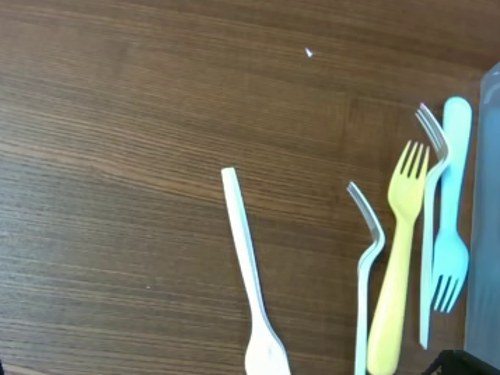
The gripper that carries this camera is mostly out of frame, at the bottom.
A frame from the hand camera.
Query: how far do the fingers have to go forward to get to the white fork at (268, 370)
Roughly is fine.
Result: ~14 centimetres
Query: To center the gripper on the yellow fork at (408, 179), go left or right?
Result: right
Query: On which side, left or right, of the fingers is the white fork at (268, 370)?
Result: right
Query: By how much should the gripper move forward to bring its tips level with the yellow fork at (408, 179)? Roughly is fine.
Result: ~22 centimetres
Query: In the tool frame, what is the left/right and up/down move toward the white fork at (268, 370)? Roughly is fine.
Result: right 3 centimetres, then down 14 centimetres
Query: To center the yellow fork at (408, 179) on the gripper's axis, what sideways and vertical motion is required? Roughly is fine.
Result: right 13 centimetres, then down 5 centimetres
